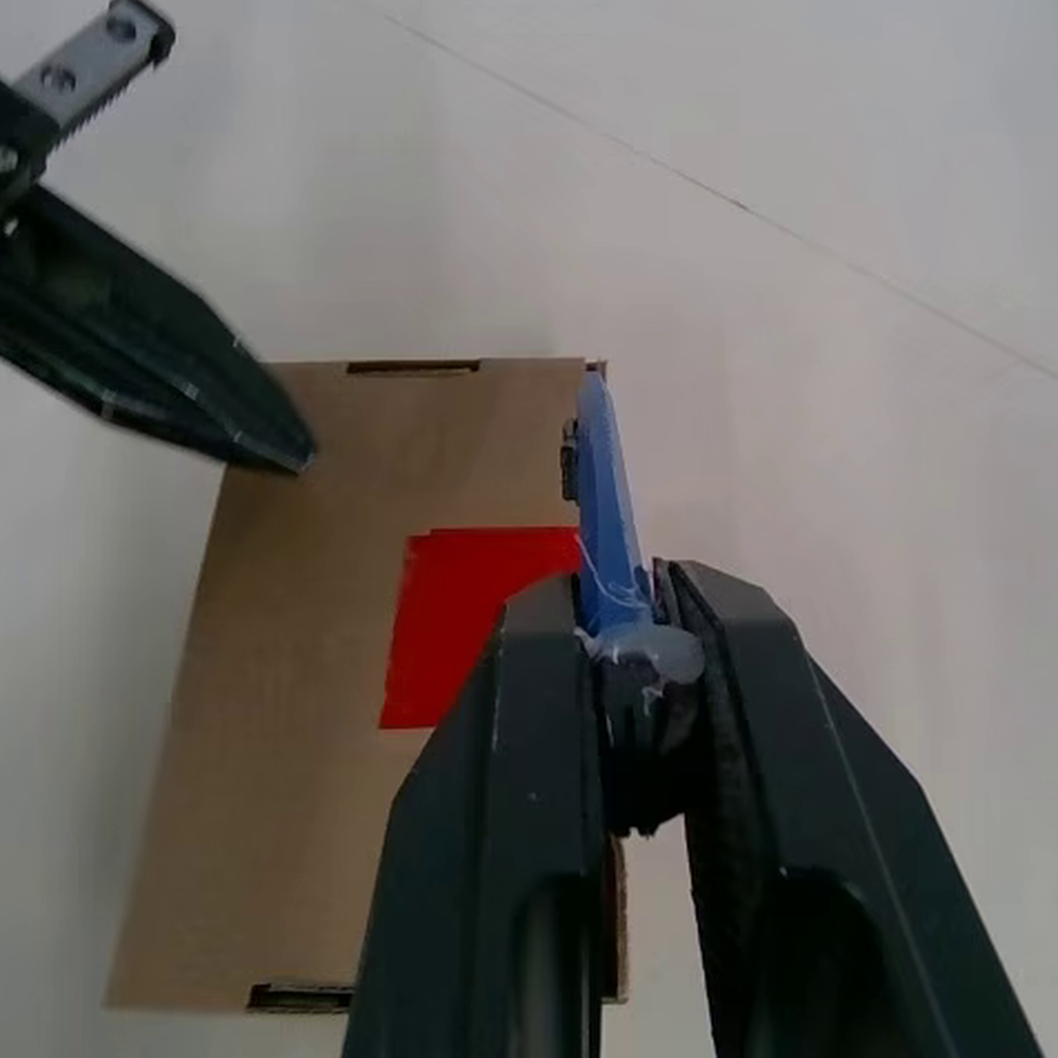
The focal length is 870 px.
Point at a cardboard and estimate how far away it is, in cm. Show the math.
Pixel: (303, 634)
Opposite edges: (282, 1007), (430, 364)
Size in the image = sqrt((430 - 282)^2 + (1007 - 364)^2) = 660 px
Physical size: about 13.2 cm
Depth = focal length * physical size / size in the image = 870 * 13.2 / 660 = 17.4 cm
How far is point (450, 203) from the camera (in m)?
0.325
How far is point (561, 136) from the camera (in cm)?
34.0
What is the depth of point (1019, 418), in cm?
27.1
